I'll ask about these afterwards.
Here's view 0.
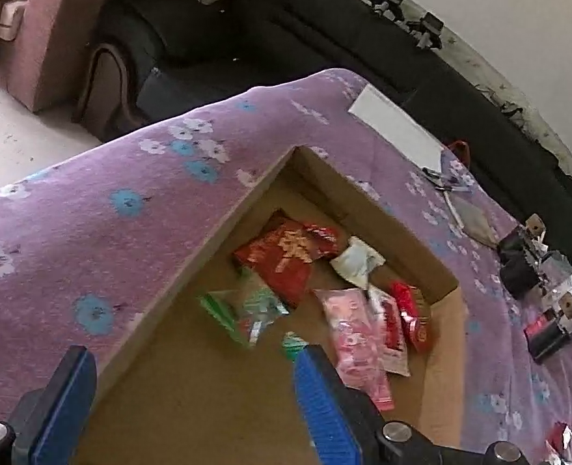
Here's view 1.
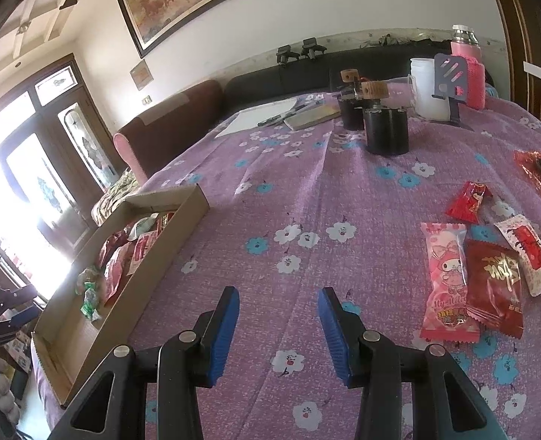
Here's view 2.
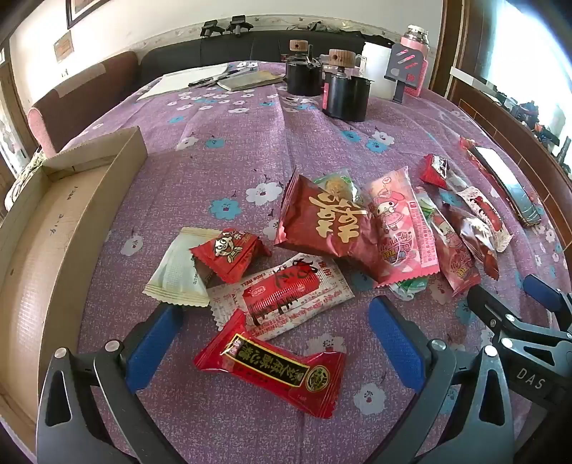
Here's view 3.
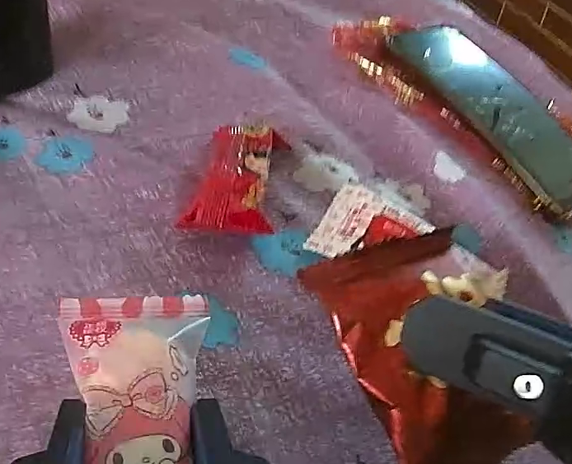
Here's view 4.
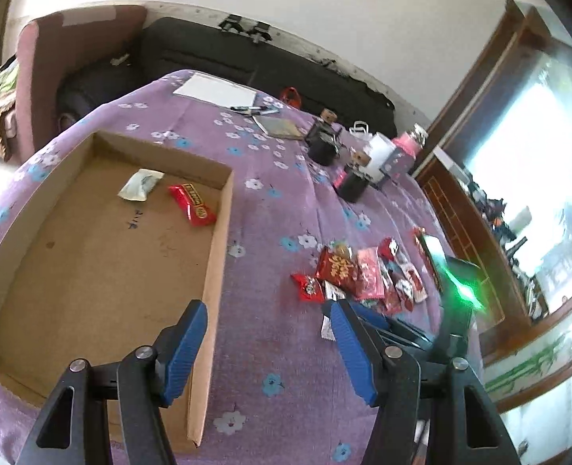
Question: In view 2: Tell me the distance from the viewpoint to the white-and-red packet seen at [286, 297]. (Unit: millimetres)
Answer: Approximately 106 mm.

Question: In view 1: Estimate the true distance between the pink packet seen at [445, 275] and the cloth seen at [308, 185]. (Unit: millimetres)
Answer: Approximately 172 mm.

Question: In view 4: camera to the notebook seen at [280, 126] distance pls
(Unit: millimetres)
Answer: Approximately 534 mm.

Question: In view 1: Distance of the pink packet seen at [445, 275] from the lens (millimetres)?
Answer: Approximately 109 mm.

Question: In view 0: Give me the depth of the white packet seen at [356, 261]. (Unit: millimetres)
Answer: Approximately 311 mm.

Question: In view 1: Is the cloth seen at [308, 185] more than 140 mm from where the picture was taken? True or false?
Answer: True.

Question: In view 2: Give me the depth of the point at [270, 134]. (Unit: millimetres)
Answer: Approximately 208 mm.

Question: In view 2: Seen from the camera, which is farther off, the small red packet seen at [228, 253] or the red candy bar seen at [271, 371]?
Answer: The small red packet.

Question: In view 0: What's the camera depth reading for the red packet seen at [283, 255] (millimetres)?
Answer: Approximately 265 mm.

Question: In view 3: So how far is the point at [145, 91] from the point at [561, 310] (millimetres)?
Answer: Approximately 216 mm.

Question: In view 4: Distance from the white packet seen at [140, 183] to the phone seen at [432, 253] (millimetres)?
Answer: Approximately 573 mm.

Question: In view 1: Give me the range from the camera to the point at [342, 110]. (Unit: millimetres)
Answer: Approximately 338 mm.

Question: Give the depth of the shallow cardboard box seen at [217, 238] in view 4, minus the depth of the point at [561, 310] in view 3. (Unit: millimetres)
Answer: 42 mm.

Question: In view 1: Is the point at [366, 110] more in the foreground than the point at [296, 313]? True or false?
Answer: False.

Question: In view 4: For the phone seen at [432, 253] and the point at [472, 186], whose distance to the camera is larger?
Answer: The point at [472, 186].

